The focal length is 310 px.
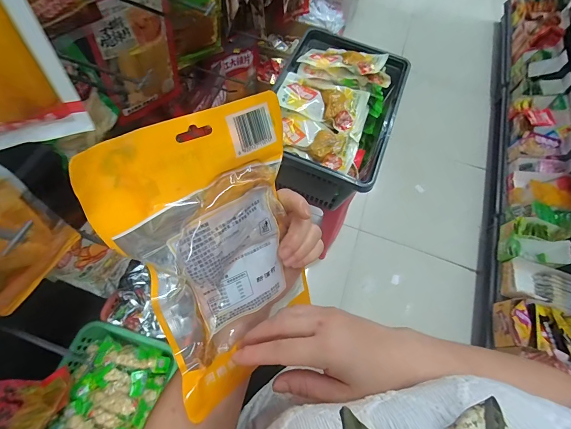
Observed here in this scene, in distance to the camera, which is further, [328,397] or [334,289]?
[334,289]

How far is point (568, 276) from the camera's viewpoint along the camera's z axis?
112.7 centimetres

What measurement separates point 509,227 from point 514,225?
0.064ft

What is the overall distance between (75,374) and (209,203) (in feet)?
3.102

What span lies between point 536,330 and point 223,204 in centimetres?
129.0

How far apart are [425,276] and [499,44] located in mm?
1690

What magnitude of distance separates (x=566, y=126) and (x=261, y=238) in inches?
71.16

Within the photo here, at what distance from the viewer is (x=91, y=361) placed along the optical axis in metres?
0.869

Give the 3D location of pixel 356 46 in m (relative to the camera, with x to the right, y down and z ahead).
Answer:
(0.207, -0.489, 0.890)

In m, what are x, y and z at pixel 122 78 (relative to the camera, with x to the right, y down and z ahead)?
(-0.323, -0.269, 0.606)

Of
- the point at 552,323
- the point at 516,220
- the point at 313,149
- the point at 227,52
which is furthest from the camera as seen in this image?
the point at 516,220

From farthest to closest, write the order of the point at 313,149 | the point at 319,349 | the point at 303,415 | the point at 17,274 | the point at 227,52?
the point at 227,52 → the point at 313,149 → the point at 17,274 → the point at 319,349 → the point at 303,415

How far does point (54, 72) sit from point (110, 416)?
2.980ft

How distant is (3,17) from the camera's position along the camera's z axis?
23.3 centimetres

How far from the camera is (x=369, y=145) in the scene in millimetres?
913

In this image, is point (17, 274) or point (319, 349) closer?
point (319, 349)

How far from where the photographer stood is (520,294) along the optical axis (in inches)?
43.19

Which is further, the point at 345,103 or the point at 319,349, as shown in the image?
the point at 345,103

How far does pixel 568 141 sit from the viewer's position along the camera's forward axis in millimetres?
1329

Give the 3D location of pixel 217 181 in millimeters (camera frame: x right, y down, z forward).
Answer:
(-50, -24, 225)

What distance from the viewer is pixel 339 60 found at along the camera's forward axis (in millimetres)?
852

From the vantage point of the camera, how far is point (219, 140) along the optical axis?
0.209m

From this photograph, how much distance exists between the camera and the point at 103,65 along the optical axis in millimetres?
555
